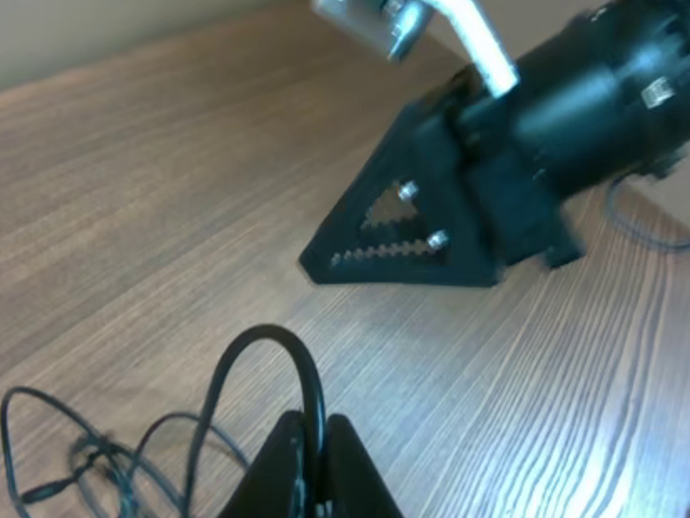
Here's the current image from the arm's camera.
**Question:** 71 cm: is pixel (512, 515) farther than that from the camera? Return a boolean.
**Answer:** false

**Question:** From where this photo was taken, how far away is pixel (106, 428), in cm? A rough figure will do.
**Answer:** 34 cm

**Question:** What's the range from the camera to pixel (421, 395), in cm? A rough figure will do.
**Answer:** 46 cm

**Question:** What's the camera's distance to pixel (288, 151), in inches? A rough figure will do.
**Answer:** 23 in

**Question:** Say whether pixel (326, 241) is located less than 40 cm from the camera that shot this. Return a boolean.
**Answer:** true

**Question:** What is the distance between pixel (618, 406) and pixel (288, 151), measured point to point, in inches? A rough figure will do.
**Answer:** 17 in

